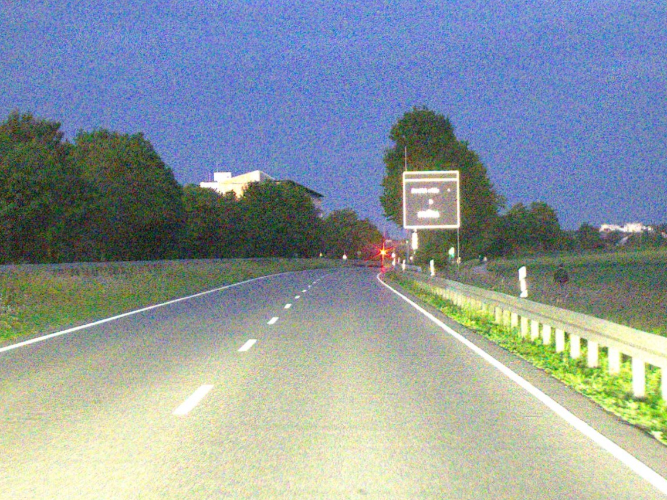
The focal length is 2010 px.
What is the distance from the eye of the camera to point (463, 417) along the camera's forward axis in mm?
18617

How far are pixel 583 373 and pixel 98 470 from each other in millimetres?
12524

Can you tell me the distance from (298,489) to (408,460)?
6.14 ft

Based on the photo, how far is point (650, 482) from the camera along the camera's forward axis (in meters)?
13.3

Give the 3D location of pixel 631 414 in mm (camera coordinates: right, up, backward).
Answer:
(2849, -1561, -19170)

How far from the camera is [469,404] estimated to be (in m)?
20.2

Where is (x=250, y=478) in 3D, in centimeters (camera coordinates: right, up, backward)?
(-56, -154, -1363)

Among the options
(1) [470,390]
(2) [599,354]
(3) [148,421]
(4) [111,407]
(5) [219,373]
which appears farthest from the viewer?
(2) [599,354]

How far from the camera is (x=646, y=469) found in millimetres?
14190

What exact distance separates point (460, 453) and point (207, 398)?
564 cm

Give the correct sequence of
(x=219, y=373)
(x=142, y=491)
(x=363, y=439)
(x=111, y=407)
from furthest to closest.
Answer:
(x=219, y=373)
(x=111, y=407)
(x=363, y=439)
(x=142, y=491)

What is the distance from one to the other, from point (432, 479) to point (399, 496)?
93 centimetres

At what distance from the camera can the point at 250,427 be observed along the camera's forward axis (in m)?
17.6

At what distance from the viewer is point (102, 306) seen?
151 ft

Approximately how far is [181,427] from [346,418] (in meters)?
1.67

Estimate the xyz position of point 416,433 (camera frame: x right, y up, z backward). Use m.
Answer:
(0.70, -1.54, -16.94)

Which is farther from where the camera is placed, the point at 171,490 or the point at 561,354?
the point at 561,354

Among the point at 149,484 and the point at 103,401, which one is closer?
the point at 149,484

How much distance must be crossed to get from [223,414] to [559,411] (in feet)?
10.6

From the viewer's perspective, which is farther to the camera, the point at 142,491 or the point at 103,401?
the point at 103,401

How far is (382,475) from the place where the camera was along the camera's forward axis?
13.8 m

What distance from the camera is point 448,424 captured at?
703 inches

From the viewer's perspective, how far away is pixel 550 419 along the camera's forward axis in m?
18.3
